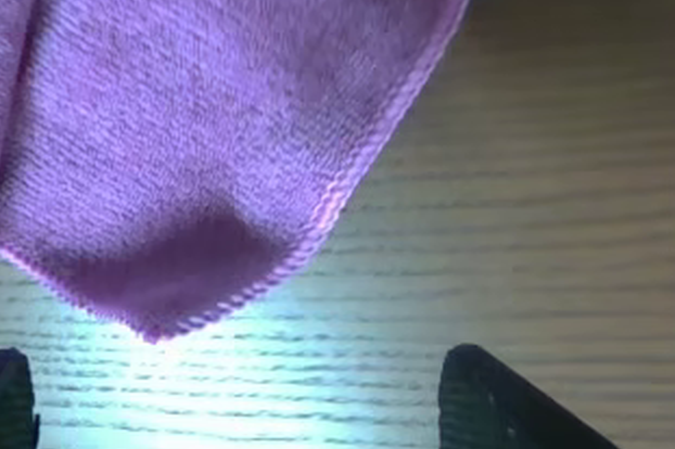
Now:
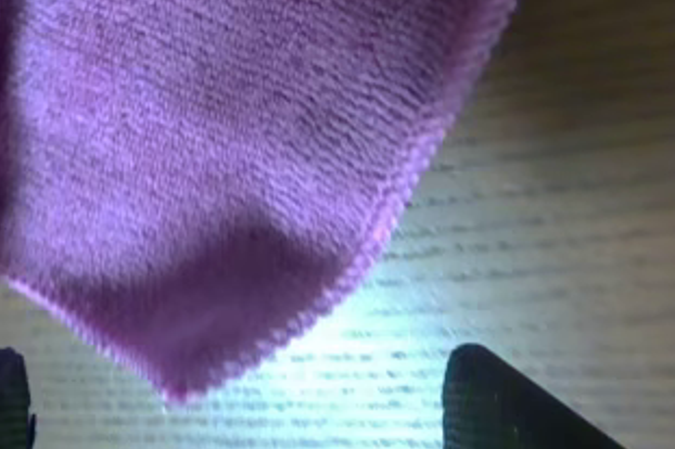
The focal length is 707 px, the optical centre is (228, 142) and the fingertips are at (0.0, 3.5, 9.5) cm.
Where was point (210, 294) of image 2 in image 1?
[176, 268]
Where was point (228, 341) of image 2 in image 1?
[194, 301]
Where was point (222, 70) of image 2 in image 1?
[210, 84]
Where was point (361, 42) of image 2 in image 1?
[324, 72]
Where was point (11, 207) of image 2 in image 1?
[10, 182]
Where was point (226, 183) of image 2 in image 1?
[201, 177]
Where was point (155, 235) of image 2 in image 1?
[133, 217]
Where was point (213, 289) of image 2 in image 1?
[179, 264]
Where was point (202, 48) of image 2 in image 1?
[196, 64]
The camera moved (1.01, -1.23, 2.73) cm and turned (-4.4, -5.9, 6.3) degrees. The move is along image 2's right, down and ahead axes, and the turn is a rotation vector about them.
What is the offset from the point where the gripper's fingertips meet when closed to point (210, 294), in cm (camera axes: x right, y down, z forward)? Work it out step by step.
Match in image 1: (176, 268)
Lens distortion: small
With the camera's turn undone = (176, 268) rotated by (4.4, 5.9, -6.3) degrees = (260, 213)
Disparity in y = 213 - 294 = -81 px
Pixels from centre = 213 - 142 = 71 px
Depth = (focal length × move down - pixels from centre × move ahead) / disparity = (707 × (-1.23) - 71 × 2.73) / (-81) = (-869.61 - 193.83) / (-81) = -1063.44 / (-81) = 13.1 cm
Right of the camera = (x - centre x) × depth / focal length = (210 - 228) × 13.1 / 707 = -0.3 cm
Down from the camera = (y - centre y) × depth / focal length = (294 - 142) × 13.1 / 707 = 2.8 cm
From the fingertips = (right, down, depth) - fingertips = (-0.3, 2.8, 13.1) - (0.0, 3.5, 9.5) = (-0.3, -0.7, 3.6) cm
Between the fingers? no
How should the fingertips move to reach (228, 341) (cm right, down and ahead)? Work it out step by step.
Match in image 1: (194, 301)
Lens distortion: small
With the camera's turn undone = (194, 301) rotated by (4.4, 5.9, -6.3) degrees = (281, 244)
Disparity in y = 244 - 341 = -97 px
Pixels from centre = 244 - 142 = 102 px
Depth = (focal length × move down - pixels from centre × move ahead) / disparity = (707 × (-1.23) - 102 × 2.73) / (-97) = (-869.61 - 278.46) / (-97) = -1148.07 / (-97) = 11.8 cm
Right of the camera = (x - centre x) × depth / focal length = (228 - 228) × 11.8 / 707 = 0.0 cm
Down from the camera = (y - centre y) × depth / focal length = (341 - 142) × 11.8 / 707 = 3.3 cm
From the fingertips = (right, down, depth) - fingertips = (0.0, 3.3, 11.8) - (0.0, 3.5, 9.5) = (0.0, -0.2, 2.3) cm
Between the fingers? no
